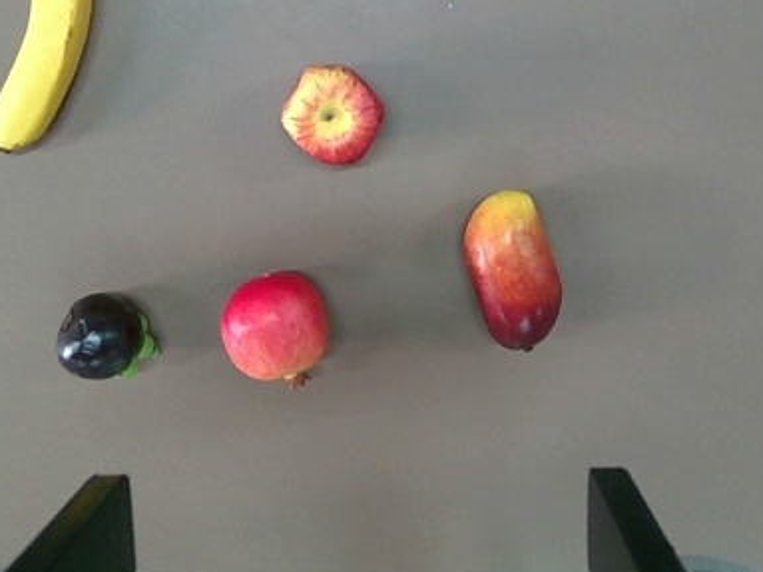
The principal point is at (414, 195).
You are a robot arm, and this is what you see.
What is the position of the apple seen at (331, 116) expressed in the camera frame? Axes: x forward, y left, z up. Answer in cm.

[51.9, 5.6, 5.3]

